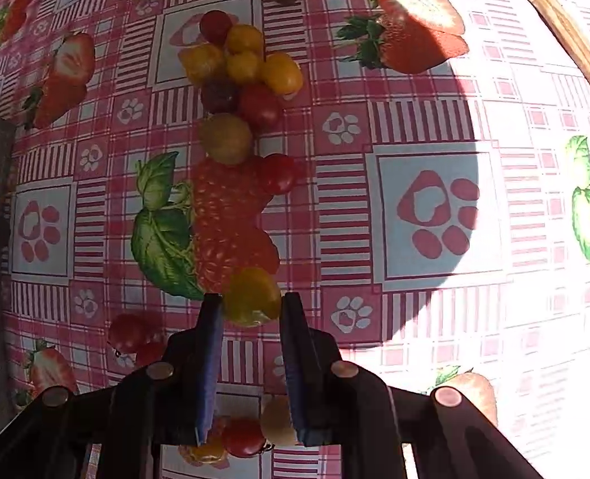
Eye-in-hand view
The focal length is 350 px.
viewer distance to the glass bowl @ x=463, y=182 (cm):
not in the image
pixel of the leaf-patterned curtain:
leaf-patterned curtain not found
